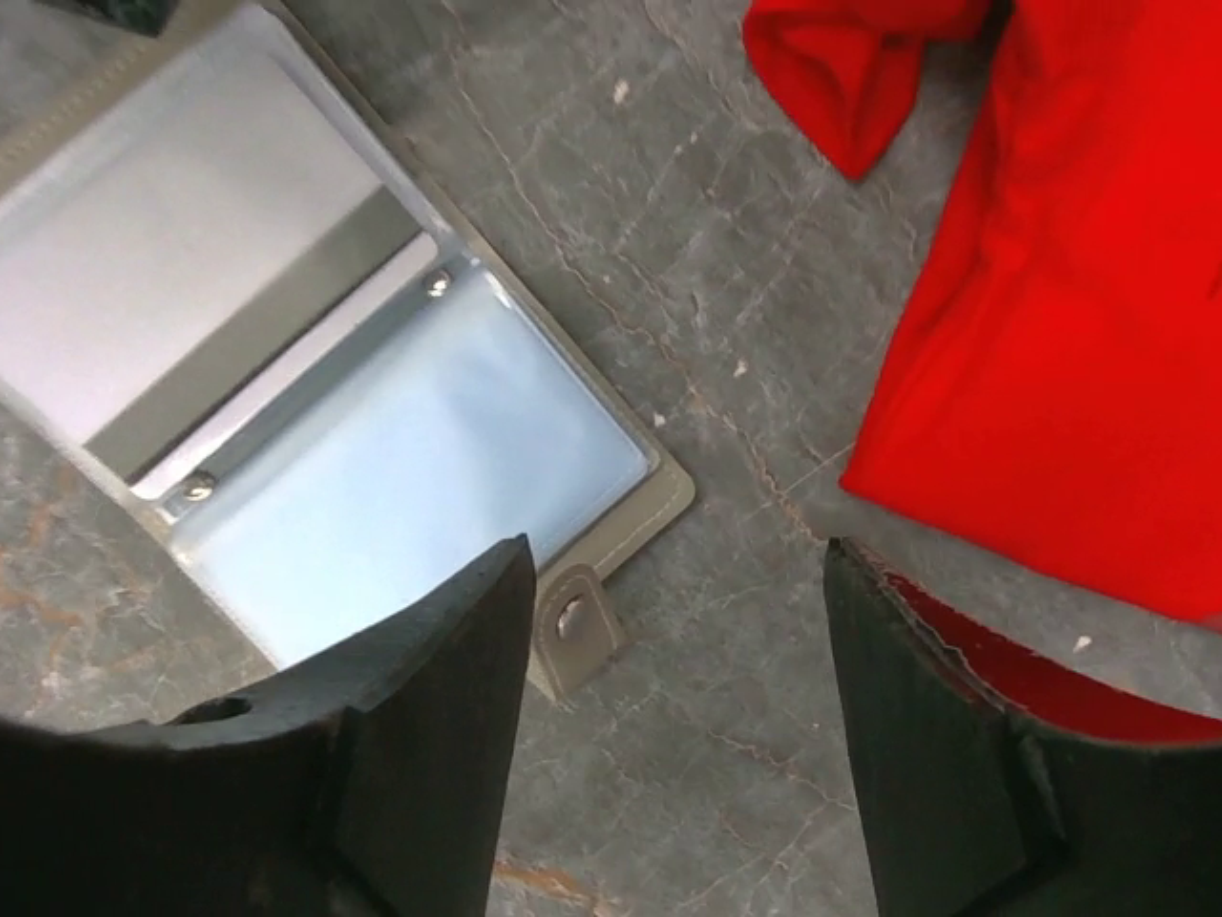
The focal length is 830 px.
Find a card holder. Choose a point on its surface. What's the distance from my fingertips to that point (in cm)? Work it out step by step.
Where the fingertips would meet: at (678, 554), depth ≈ 15.0 cm
Card holder: at (199, 276), depth ≈ 17.3 cm
Forward = object depth - fingertip depth = 17.3 - 15.0 = 2.3 cm
Right of the fingertips ≈ -10.1 cm
Down from the fingertips ≈ -5.6 cm
Total distance = sqrt(forward^2 + right^2 + down^2) = sqrt(2.3^2 + (-10.1)^2 + (-5.6)^2) = 11.8 cm
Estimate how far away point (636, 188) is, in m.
0.200
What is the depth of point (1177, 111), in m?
0.209
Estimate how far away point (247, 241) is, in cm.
17.4
